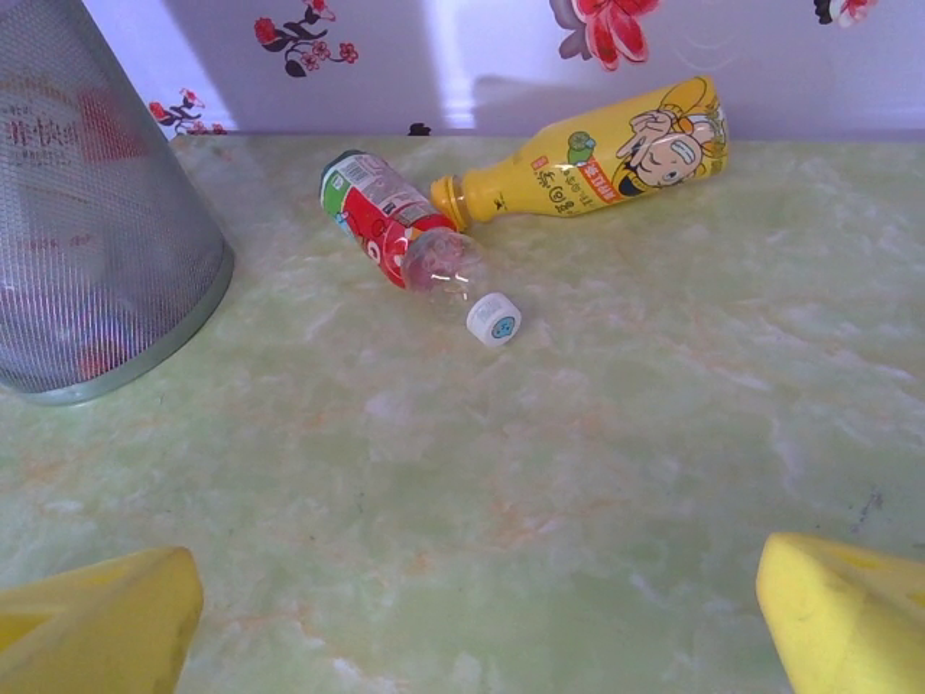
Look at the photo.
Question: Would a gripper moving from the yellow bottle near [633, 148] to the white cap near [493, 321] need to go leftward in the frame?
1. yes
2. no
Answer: 1

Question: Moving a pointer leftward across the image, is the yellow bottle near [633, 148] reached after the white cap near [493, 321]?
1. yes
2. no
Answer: 2

